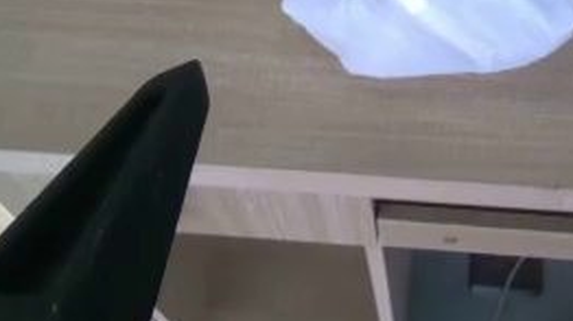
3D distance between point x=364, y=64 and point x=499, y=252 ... 19.6 cm
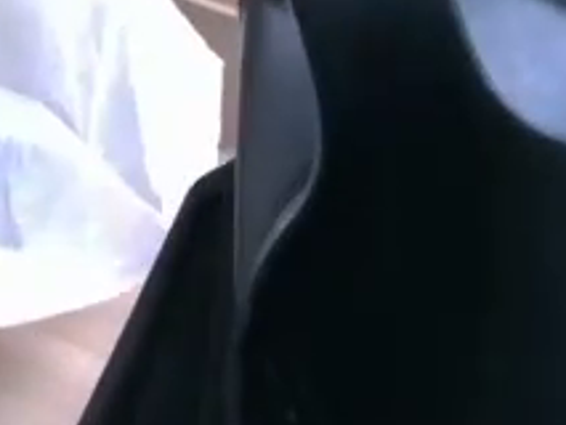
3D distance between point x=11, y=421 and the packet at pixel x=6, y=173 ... 16.1 cm
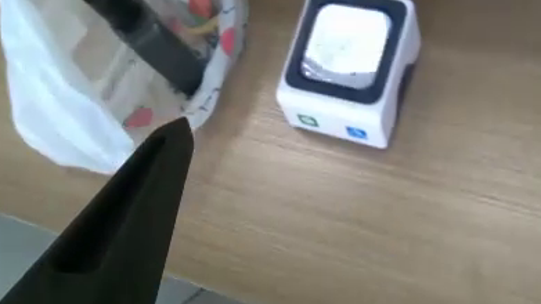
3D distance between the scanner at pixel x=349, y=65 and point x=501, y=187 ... 15.3 cm
